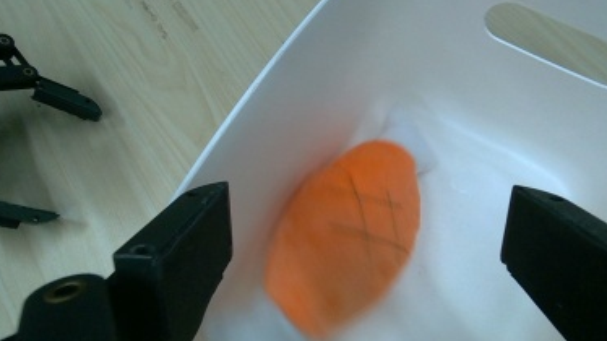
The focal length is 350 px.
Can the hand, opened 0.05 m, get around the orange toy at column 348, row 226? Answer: No.
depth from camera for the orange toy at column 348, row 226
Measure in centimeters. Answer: Depth: 19.8 cm.
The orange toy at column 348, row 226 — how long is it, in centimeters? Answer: Probably 11.1 cm.
